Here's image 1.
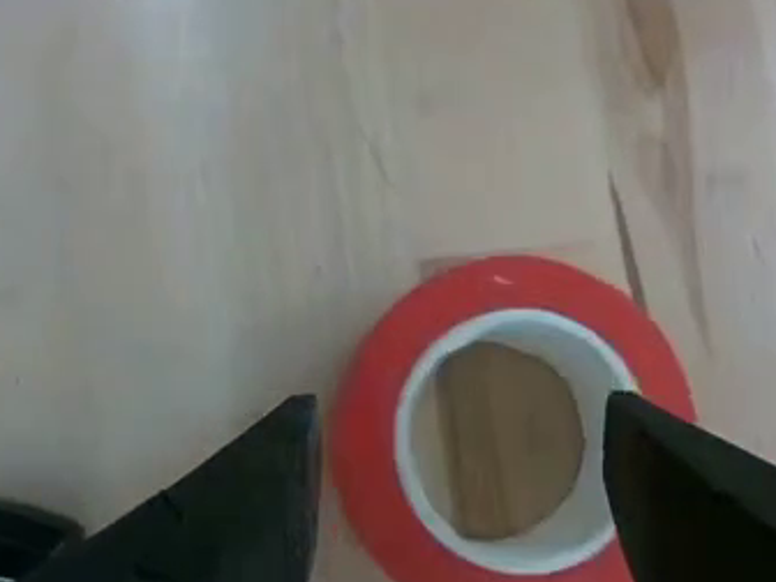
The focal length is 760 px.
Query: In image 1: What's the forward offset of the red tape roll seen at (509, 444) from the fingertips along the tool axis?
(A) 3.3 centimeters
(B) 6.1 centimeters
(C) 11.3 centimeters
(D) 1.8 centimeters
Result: (A) 3.3 centimeters
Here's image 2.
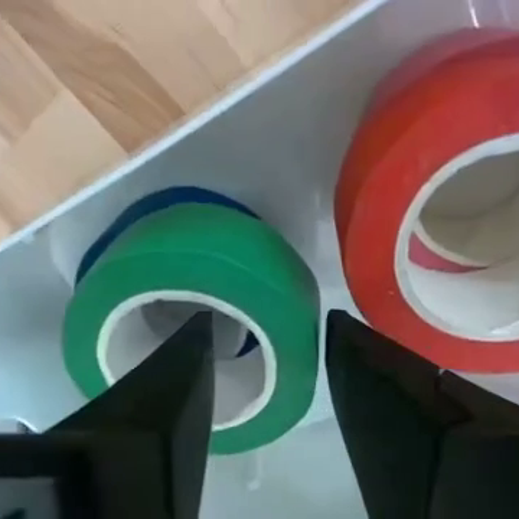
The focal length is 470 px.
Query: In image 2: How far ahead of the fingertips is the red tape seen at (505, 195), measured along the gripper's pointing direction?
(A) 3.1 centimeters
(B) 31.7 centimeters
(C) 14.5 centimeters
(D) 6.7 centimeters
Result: (A) 3.1 centimeters
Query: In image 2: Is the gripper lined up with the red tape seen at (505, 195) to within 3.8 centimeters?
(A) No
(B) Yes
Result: (A) No
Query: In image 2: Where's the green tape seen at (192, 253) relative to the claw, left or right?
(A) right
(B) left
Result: (B) left
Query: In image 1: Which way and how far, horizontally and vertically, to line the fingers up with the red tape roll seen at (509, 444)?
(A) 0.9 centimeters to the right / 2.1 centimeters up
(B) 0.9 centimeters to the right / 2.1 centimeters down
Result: (B) 0.9 centimeters to the right / 2.1 centimeters down
